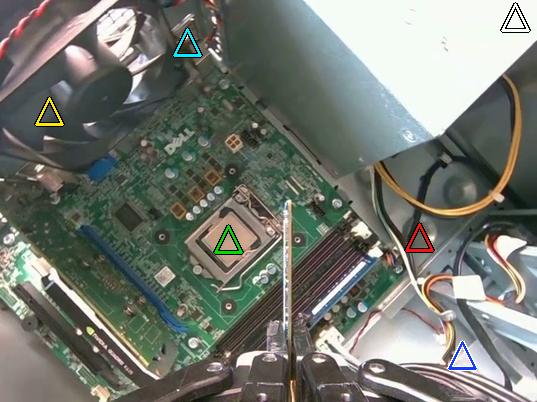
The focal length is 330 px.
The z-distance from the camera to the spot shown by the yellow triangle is 6.1 inches.
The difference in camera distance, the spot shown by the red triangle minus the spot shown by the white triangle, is 6.0 inches.
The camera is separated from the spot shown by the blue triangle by 9.0 inches.
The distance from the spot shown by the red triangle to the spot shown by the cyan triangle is 9.4 inches.
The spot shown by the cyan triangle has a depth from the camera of 8.9 inches.
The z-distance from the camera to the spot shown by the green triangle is 10.1 inches.
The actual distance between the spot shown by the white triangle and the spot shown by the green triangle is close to 8.1 inches.
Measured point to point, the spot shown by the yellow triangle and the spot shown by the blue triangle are 11.4 inches apart.
